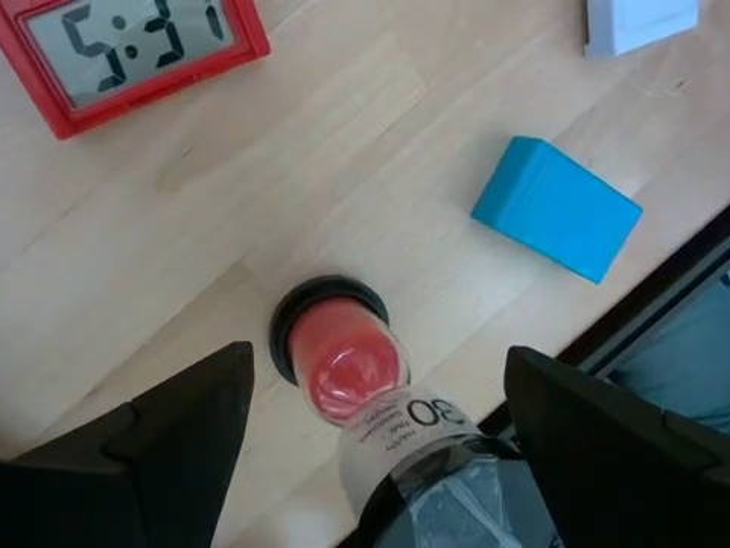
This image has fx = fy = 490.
How much farther forward along the gripper's axis is the blue block near column 548, row 204 than the fingertips, in inches? Reply in plain English. -> 3.3 in from the fingertips.
In this wrist-cam shot, is the white block near column 628, row 23 on the left or the right side of the fingers? Reply in plain English. -> Hmm, right.
In the image from the wrist camera, what shift lines the gripper up on the blue block near column 548, row 204, in inches? Reply in plain English. -> Jog 2.7 in right and 0.8 in up.
The white block near column 628, row 23 relative to the end effector axis, up/down, as seen from the wrist camera, in inches? Reply in plain English. -> Looks like 3.2 in up.
